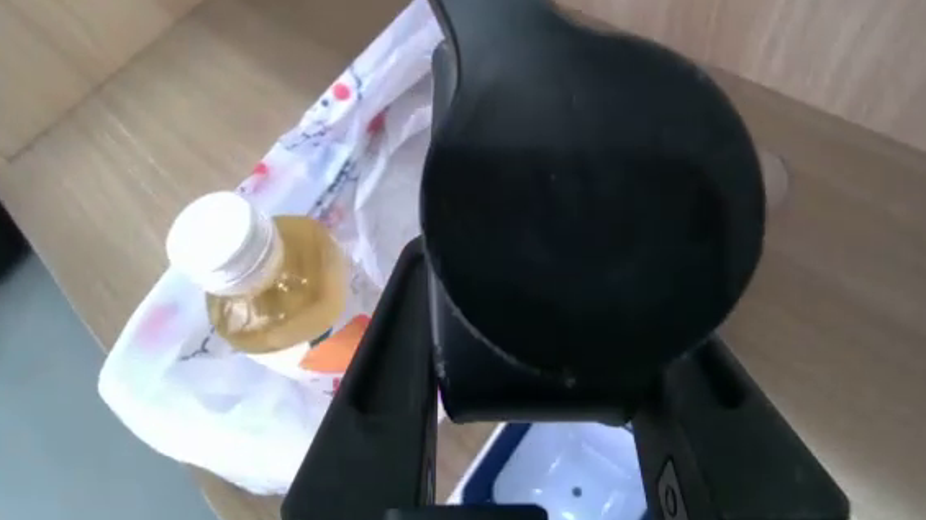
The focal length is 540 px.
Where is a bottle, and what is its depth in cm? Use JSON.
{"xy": [267, 264], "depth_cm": 22.1}
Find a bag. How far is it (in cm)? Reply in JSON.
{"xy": [223, 415], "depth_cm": 29.0}
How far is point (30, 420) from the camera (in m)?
1.190
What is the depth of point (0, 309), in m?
1.366
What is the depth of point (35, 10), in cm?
50.0
